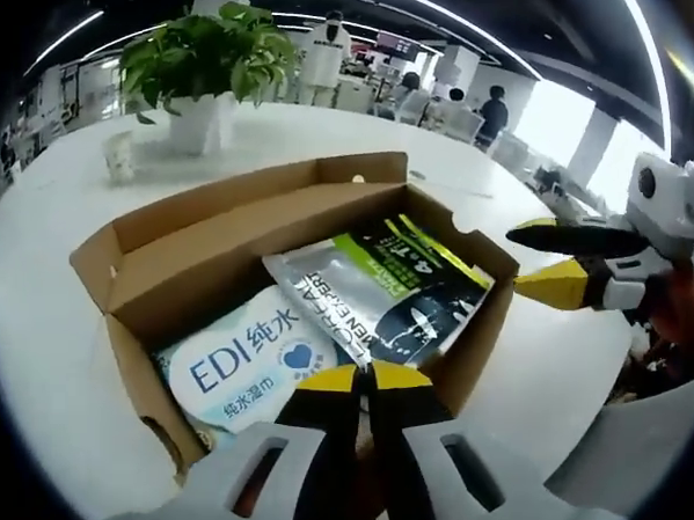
Operator: Which one is farther, camera-wise: the surface at 312,171 or the surface at 336,213? Reply in plain English.
Robot: It's the surface at 312,171.
Operator: Which object lies further away from the lens, the surface at 337,116 or the surface at 407,96? Reply in plain English.
Robot: It's the surface at 407,96.
Operator: How much distance separates the camera from the surface at 504,394? Reply in plain English.
Robot: The camera is 7.5 in from the surface at 504,394.
Operator: Looking at this photo, what's the depth of the surface at 160,359? Reply in plain English.
Robot: The surface at 160,359 sits about 4.3 in away.
